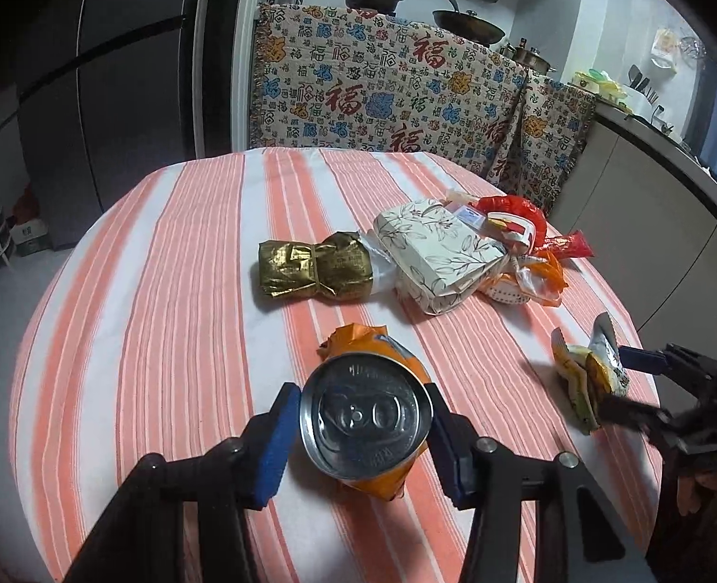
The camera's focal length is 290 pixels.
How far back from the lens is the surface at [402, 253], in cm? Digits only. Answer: 20.1
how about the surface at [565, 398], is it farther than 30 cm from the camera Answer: nope
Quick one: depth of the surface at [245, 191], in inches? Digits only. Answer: 11.4
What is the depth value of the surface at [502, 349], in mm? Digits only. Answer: 194
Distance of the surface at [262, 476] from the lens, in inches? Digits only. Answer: 2.5
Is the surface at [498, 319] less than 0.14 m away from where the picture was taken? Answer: nope
